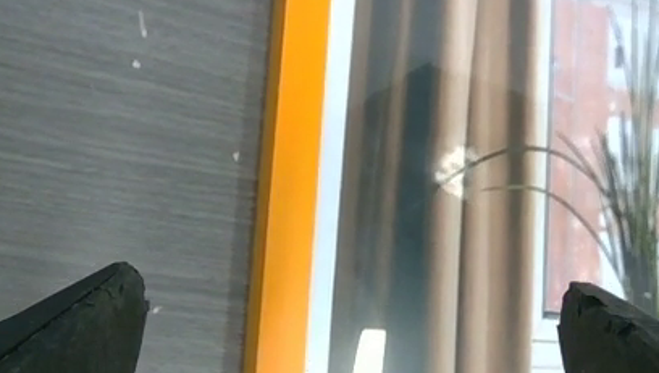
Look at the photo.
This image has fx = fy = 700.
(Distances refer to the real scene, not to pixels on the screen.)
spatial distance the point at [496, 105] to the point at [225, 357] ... 7 inches
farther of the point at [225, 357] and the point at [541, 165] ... the point at [541, 165]
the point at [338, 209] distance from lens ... 12 inches
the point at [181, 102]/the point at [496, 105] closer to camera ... the point at [181, 102]
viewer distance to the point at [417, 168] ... 13 inches
